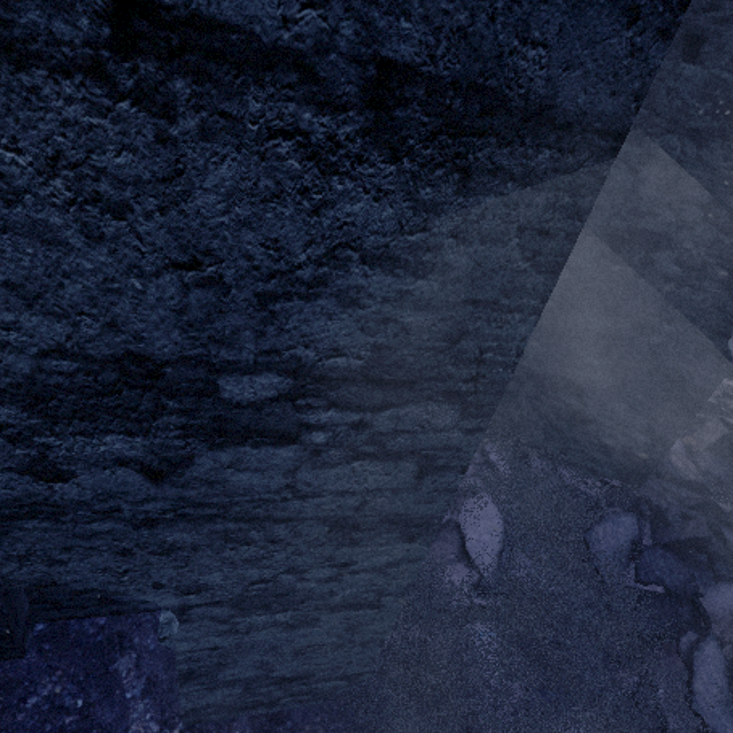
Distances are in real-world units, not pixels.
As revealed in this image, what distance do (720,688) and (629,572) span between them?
3.35ft

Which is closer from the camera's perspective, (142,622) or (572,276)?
(142,622)

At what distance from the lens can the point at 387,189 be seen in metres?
1.31

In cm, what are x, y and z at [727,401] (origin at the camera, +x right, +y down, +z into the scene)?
(502, 48, 679)

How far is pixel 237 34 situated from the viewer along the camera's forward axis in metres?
1.03

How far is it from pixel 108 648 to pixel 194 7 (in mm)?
4275

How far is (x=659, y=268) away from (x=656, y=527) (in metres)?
2.75

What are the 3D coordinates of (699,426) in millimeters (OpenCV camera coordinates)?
(4320, 753, 6378)

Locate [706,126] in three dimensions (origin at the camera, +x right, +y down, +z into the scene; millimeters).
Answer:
(2568, -1816, 3532)

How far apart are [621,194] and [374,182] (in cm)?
362

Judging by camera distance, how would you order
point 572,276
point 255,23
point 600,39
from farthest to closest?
point 572,276
point 600,39
point 255,23

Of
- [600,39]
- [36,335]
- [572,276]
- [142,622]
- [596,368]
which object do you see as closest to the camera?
[600,39]

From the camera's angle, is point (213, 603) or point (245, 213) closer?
point (245, 213)

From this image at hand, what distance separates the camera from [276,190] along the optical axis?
50.1 inches

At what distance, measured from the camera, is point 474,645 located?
398cm

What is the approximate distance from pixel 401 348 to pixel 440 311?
185mm

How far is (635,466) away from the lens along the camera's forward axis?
533 cm

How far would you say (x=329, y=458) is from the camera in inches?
80.3

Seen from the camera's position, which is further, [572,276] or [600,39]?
[572,276]

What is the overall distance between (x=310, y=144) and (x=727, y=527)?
19.2 feet

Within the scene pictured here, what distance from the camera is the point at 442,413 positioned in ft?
6.43

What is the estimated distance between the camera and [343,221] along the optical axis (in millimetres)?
1354

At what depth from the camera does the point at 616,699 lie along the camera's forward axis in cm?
400
